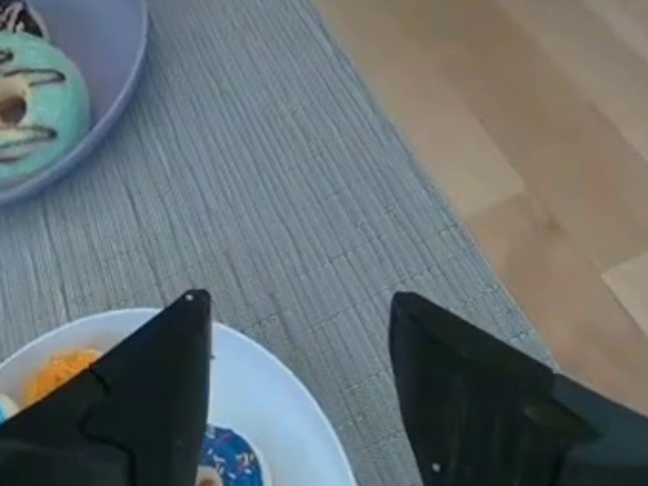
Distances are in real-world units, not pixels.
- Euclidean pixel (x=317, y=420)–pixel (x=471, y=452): 6.5 in
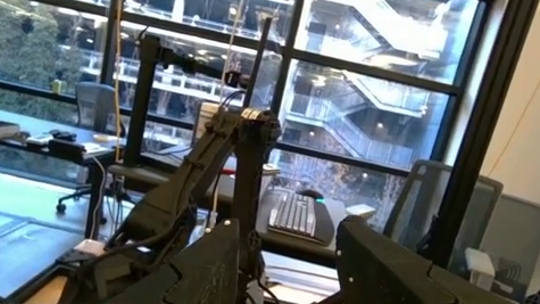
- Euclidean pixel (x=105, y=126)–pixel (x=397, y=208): 101.3 in
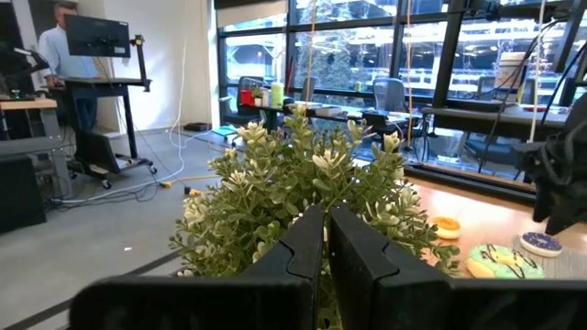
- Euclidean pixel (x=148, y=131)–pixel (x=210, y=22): 81.3 in
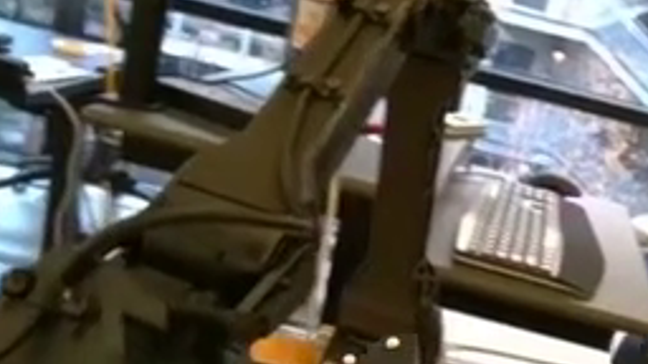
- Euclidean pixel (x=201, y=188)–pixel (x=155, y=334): 3.8 in
